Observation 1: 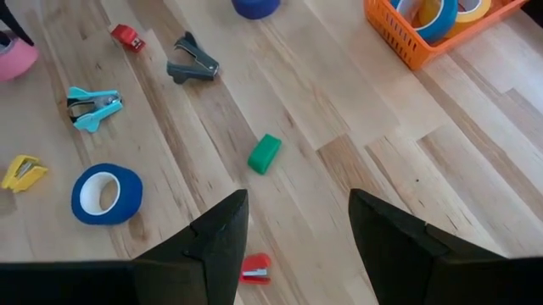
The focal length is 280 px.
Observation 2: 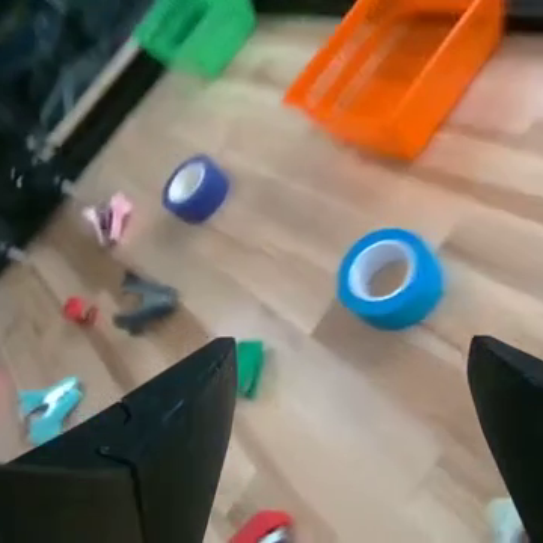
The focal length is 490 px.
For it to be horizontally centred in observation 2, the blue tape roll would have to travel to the left.
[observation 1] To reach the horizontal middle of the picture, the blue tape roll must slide right.
